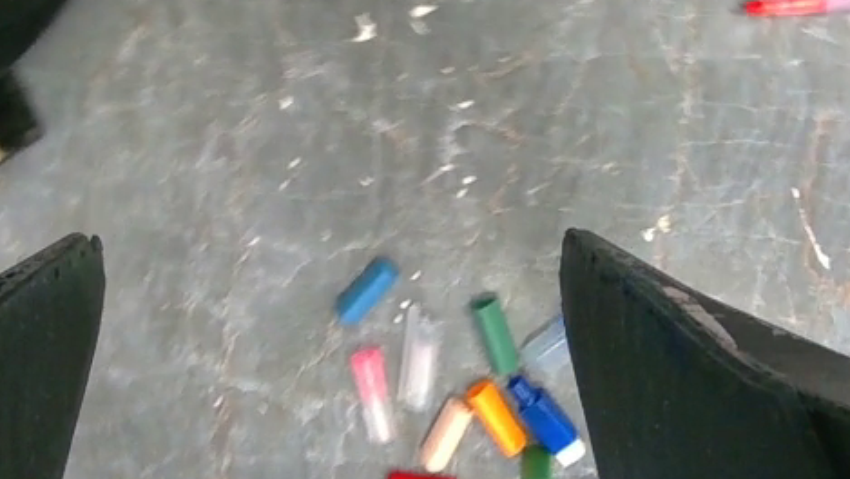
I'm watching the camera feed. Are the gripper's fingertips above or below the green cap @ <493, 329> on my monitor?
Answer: The gripper's fingertips appear above the green cap @ <493, 329> in the 2D image.
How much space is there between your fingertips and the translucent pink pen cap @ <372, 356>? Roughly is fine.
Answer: roughly 0.20 m
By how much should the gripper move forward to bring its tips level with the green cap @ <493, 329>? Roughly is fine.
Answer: It's 0.07 m.
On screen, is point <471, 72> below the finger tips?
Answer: No.
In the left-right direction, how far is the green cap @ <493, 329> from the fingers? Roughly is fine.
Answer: From here, 0.07 m to the right.
